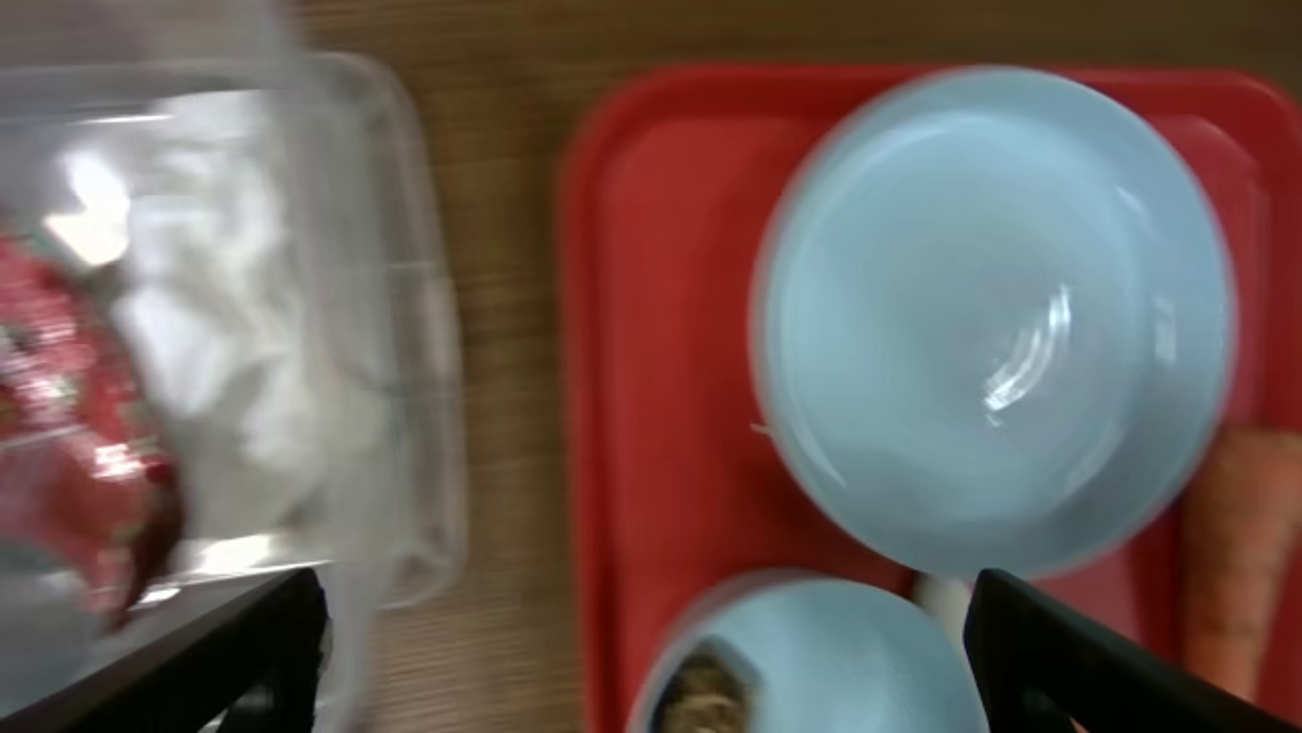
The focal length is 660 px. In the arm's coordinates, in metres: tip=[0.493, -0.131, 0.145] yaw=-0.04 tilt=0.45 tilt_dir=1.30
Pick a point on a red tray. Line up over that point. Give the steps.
Red tray: pixel (694, 512)
Spot straight below the gripper: (603, 449)
Offset right in the picture ≈ 0.035 m
Offset up in the picture ≈ -0.024 m
Picture right, in the arm's axes = (cos(yaw), sin(yaw)) = (cos(-0.04), sin(-0.04)) = (0.999, -0.040)
Picture up, in the arm's axes = (-sin(yaw), cos(yaw)) = (0.040, 0.999)
Move = offset right × picture right + offset up × picture up = 0.035 × (0.999, -0.040) + (-0.024) × (0.040, 0.999) = (0.034, -0.025) m
Target = tip + move = (0.493, -0.131) + (0.034, -0.025) = (0.527, -0.156) m
Length of the move = √(0.034² + (-0.025)²) = 0.042 m
Lined up to begin with (within 0.02 m)? 0.042 ≥ 0.02, so no
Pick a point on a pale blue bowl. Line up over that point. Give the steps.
Pale blue bowl: pixel (991, 308)
Spot straight below the gripper: (603, 449)
Offset right in the picture ≈ 0.152 m
Offset up in the picture ≈ 0.056 m
Picture right, in the arm's axes = (cos(yaw), sin(yaw)) = (cos(-0.04), sin(-0.04)) = (0.999, -0.040)
Picture up, in the arm's axes = (-sin(yaw), cos(yaw)) = (0.040, 0.999)
Move = offset right × picture right + offset up × picture up = 0.152 × (0.999, -0.040) + 0.056 × (0.040, 0.999) = (0.154, 0.050) m
Target = tip + move = (0.493, -0.131) + (0.154, 0.050) = (0.647, -0.081) m
Length of the move = √(0.154² + 0.050²) = 0.162 m
Lined up to begin with (within 0.02 m)? 0.162 ≥ 0.02, so no
